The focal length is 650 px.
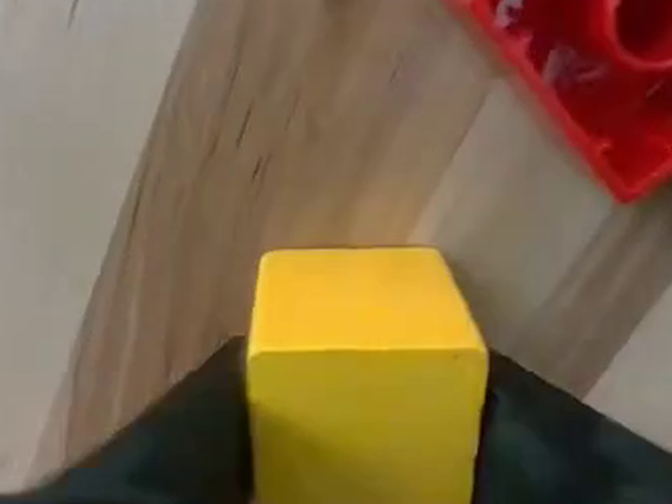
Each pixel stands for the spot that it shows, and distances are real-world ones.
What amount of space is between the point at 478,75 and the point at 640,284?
4.5 centimetres

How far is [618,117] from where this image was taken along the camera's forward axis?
0.08m

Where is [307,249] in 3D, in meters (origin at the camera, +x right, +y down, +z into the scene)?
(-0.005, 0.000, 0.105)

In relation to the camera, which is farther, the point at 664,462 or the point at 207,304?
the point at 207,304

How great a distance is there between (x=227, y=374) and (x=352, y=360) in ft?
0.06

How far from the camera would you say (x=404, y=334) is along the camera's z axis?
0.08m

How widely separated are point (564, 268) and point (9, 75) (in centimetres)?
9.1

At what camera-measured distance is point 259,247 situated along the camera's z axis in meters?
0.10

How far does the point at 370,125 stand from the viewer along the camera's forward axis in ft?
0.32

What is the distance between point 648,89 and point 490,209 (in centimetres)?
3.2

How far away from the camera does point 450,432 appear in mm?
85

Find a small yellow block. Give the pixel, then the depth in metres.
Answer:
(368,384), 0.081 metres

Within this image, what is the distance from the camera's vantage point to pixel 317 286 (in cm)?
9.4

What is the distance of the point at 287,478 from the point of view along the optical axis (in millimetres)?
87

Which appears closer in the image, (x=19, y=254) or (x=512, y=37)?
(x=512, y=37)

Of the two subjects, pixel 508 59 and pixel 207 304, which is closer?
pixel 508 59

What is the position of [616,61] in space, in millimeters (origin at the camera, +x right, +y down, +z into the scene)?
(31, -21, 73)

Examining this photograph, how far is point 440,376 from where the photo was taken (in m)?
0.08
